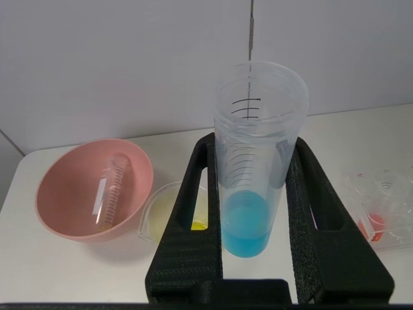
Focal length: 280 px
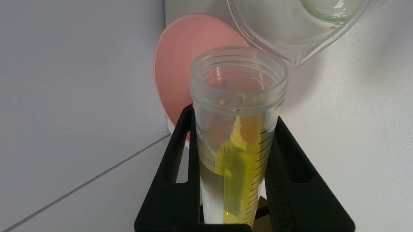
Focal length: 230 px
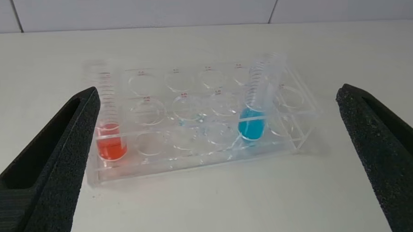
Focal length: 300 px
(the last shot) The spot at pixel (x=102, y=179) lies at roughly 310 mm from the camera.
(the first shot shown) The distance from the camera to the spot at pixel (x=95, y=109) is 456 mm.
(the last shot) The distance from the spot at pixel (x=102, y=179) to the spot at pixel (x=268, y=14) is 390 mm.
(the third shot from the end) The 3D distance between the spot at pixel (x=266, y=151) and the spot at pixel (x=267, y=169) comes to 10 mm.
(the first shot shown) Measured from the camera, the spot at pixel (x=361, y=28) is 384 mm away.
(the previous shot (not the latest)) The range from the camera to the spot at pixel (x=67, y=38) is 246 mm.
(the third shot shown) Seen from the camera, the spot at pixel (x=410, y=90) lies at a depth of 491 mm.
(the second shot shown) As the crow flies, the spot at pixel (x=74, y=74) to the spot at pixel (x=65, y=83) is 14 mm.
